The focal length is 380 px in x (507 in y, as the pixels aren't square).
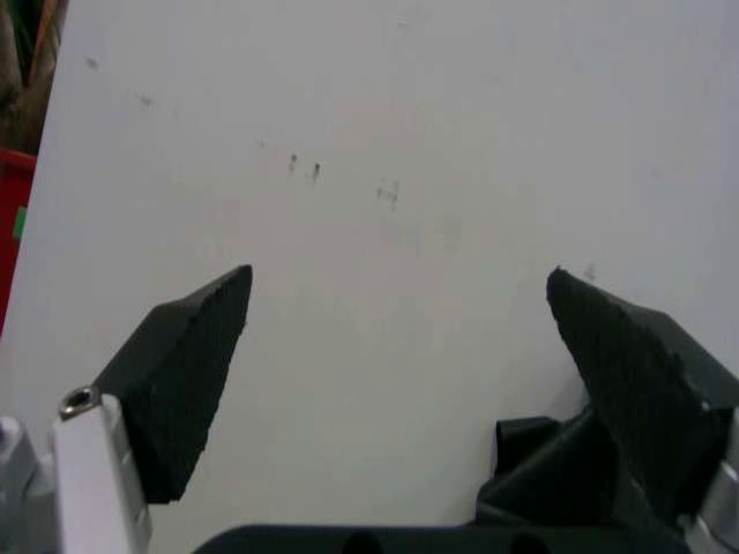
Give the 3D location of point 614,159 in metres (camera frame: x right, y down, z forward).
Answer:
(0.327, -0.118, 0.492)

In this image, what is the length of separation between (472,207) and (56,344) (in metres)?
0.523

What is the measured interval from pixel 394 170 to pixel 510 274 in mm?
180

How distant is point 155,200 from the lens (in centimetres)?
45.1

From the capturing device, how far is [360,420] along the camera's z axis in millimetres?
465

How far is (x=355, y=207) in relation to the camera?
0.468m

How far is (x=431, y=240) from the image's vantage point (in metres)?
0.475

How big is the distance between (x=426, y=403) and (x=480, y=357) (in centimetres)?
8.2

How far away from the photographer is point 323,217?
18.32 inches

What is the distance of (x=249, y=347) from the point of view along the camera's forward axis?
18.02 inches

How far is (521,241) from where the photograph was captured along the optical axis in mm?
483

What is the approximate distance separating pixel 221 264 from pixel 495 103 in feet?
1.242

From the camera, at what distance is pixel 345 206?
1.534 ft

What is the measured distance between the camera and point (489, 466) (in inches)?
18.68

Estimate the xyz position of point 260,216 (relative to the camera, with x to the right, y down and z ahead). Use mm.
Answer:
(-131, -58, 460)

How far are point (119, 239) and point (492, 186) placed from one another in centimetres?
46.3

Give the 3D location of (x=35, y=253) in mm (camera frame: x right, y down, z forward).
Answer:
(-393, -23, 440)

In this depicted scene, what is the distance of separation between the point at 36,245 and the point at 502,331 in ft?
1.878
